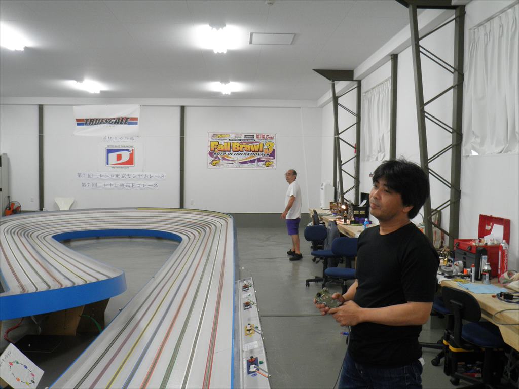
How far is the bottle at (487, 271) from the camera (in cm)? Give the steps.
Edge pixels: (487, 262), (485, 283)
Actual size ≈ 16.5 cm
Size in the image = √((487 - 485)² + (283 - 262)²) = 21 px
Focal length ≈ 510 px
Distance = focal length × actual size / size in the image = 510 × 16.5 / 21 = 400.7 cm
